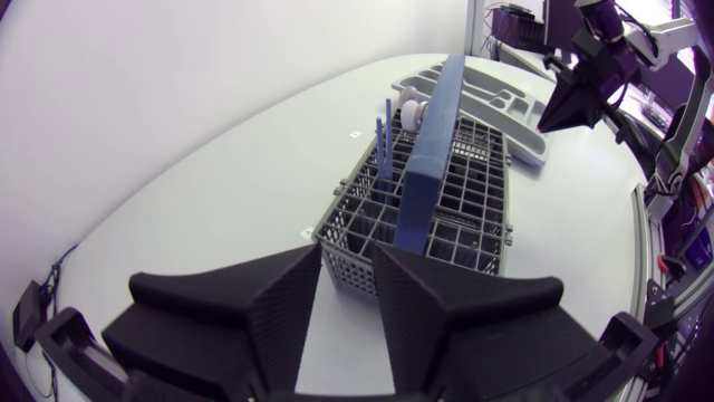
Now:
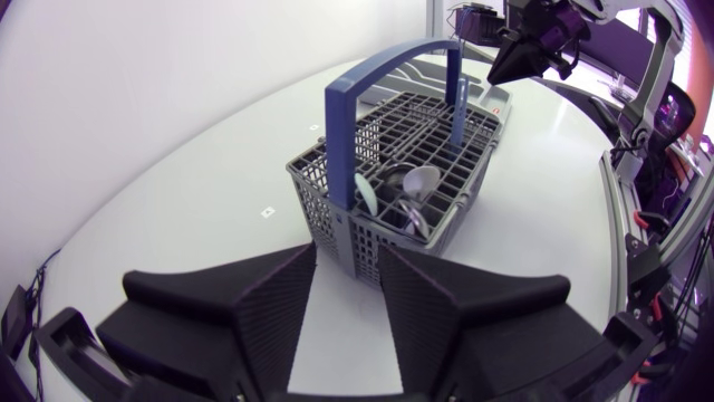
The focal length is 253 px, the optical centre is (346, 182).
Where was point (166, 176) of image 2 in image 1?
[192, 178]
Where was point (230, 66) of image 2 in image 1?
[262, 59]
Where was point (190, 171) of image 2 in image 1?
[218, 174]
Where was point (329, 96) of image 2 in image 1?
[426, 167]
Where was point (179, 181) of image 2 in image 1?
[205, 185]
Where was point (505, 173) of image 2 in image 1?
[547, 204]
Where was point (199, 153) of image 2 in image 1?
[227, 154]
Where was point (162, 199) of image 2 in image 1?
[187, 204]
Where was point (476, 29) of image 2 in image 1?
[514, 32]
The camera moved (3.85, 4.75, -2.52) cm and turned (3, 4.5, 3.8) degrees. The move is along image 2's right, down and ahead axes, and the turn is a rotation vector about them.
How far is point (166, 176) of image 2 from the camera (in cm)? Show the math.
Same point in image 1: (192, 178)
Lens distortion: too large to triangulate
Estimated depth ≈ 44.1 cm
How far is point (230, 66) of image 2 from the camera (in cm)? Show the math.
Same point in image 1: (262, 59)
Lens distortion: too large to triangulate
Estimated depth ≈ 57.1 cm
